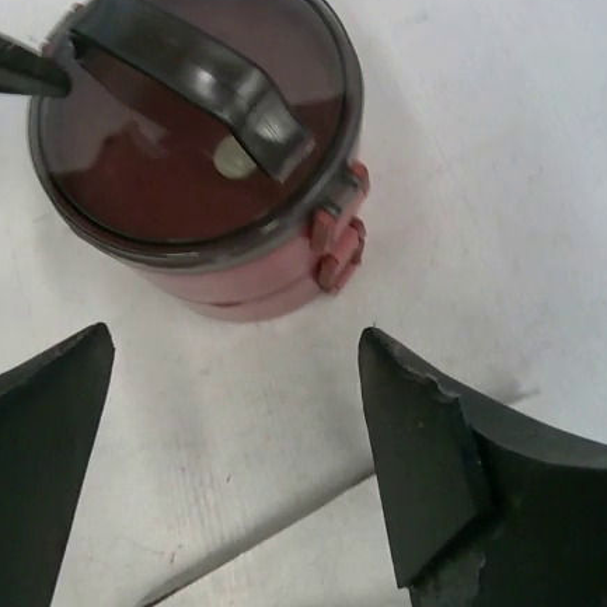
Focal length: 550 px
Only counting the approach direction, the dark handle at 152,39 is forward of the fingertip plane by 11.1 cm.
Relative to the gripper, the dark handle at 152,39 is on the left.
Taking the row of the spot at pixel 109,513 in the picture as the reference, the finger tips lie above it.
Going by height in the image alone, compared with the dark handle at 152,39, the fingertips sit lower.
